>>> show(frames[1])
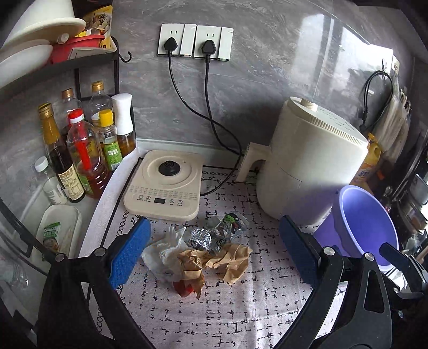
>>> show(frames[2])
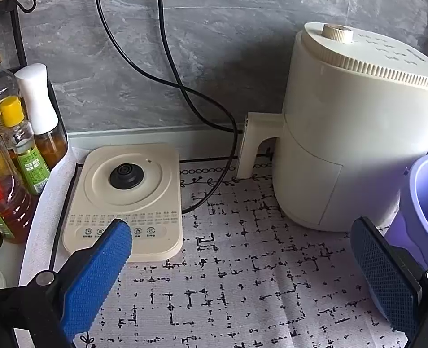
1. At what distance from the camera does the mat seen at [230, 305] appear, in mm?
Around 309 millimeters.
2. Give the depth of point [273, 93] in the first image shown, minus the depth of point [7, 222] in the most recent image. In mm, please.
69 millimeters.
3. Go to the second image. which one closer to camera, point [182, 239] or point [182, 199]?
Point [182, 239].
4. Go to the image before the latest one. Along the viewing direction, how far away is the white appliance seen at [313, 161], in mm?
Around 253 millimeters.
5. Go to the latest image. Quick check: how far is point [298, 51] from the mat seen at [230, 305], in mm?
Around 316 millimeters.
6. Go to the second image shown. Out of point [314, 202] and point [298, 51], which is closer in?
Point [298, 51].
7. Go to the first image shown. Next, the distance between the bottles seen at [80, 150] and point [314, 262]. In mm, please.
Around 382 millimeters.
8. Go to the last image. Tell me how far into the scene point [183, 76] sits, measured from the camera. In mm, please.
Around 428 millimeters.
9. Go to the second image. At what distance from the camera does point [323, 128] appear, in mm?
Around 277 millimeters.
